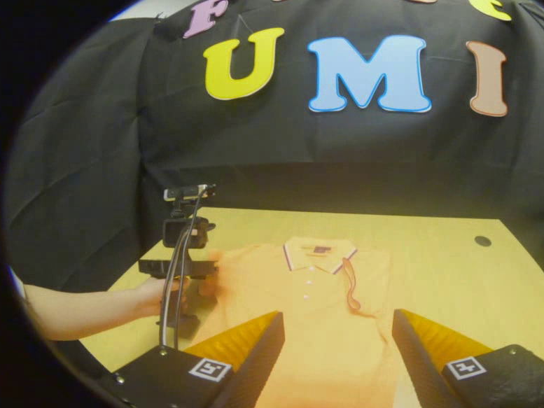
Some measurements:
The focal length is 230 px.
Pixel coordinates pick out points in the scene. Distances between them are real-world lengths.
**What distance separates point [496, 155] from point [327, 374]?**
Measured in 3D, the distance from point [496, 155] to point [327, 374] is 30.9 inches.

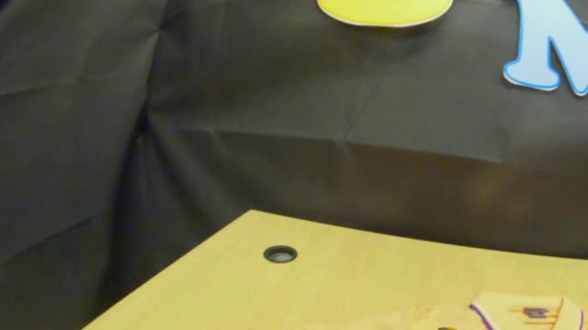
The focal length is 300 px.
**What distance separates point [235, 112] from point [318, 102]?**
Measured in 3D, the distance from point [235, 112] to point [318, 102] is 8.0 inches.

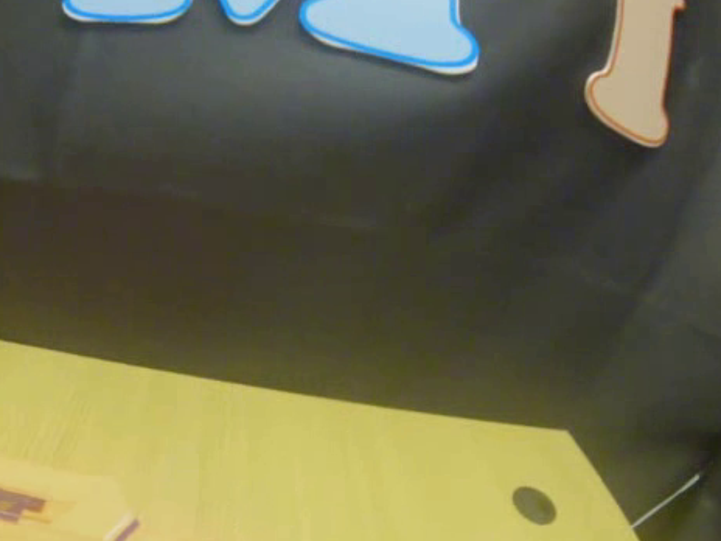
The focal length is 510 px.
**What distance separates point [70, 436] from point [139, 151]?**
Measured in 3D, the distance from point [70, 436] to point [139, 151] is 10.6 inches.

